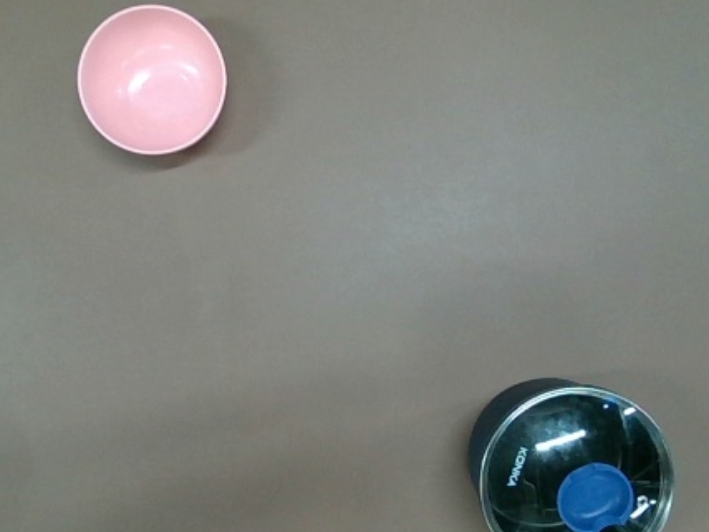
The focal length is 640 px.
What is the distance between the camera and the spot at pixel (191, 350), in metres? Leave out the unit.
0.642
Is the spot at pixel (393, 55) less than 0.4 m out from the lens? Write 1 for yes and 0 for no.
0
